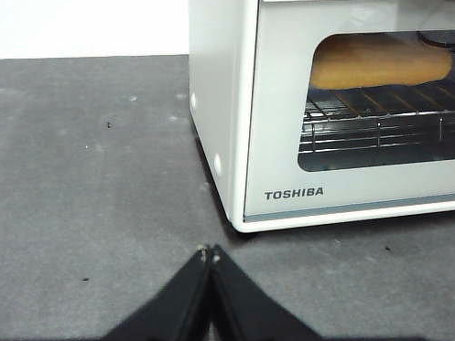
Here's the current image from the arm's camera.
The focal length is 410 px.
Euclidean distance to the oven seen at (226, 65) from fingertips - 16.2 cm
